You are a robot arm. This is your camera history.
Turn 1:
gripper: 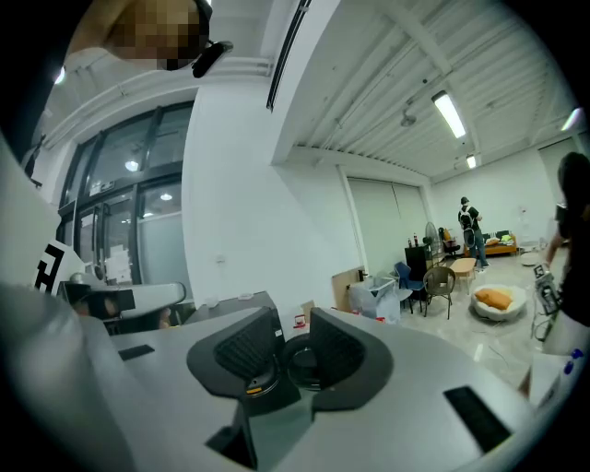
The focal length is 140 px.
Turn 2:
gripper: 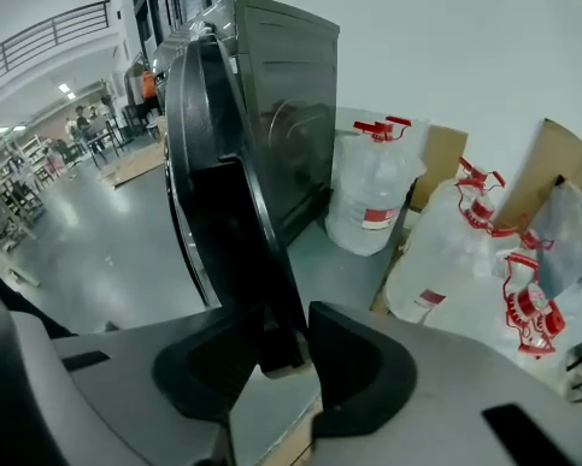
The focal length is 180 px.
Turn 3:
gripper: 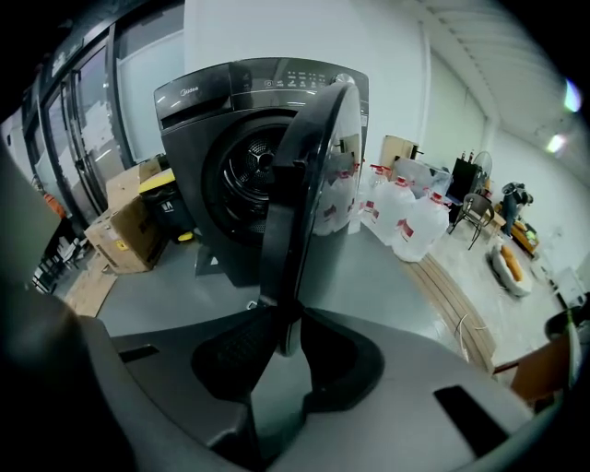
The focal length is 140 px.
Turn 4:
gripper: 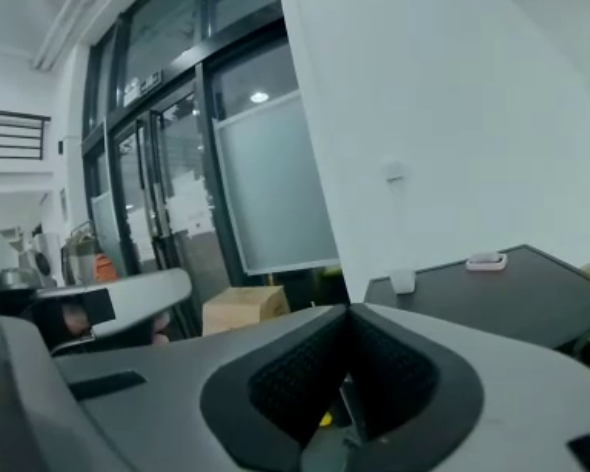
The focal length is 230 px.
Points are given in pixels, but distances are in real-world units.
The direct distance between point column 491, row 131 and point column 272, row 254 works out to 1.5 metres.
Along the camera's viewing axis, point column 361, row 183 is 1.0 metres out.
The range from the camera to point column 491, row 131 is 0.7 metres.
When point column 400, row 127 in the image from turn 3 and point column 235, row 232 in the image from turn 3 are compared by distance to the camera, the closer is point column 235, row 232 in the image from turn 3.
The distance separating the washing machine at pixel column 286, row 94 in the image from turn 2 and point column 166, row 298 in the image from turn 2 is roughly 0.8 metres.
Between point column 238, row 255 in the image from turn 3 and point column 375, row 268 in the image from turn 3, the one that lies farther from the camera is point column 375, row 268 in the image from turn 3.
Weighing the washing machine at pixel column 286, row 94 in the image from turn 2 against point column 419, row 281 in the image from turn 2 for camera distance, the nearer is the washing machine at pixel column 286, row 94 in the image from turn 2.
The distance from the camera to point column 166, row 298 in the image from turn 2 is 0.7 metres.
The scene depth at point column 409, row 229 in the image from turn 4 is 1.0 metres.
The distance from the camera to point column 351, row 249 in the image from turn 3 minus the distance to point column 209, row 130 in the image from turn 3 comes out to 0.6 metres.
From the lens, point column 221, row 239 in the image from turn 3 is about 0.5 metres away.
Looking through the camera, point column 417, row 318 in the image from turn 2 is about 0.5 metres away.
